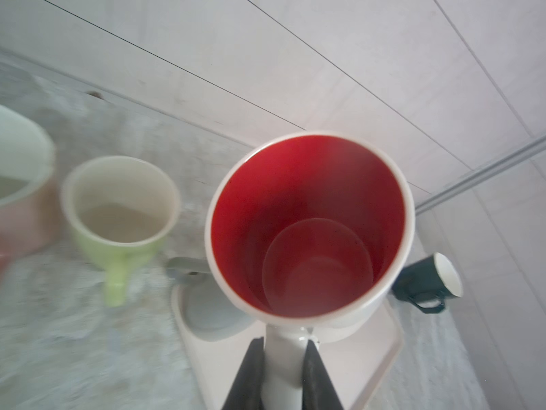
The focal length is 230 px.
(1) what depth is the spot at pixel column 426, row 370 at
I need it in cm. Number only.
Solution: 44.8
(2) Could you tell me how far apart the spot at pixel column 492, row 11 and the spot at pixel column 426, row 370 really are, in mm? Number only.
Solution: 599
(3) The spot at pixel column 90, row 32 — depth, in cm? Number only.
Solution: 32.4
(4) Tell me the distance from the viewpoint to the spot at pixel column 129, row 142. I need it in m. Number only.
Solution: 0.338
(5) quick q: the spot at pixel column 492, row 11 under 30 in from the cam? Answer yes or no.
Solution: Yes.
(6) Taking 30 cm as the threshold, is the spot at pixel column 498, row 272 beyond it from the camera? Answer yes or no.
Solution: Yes.
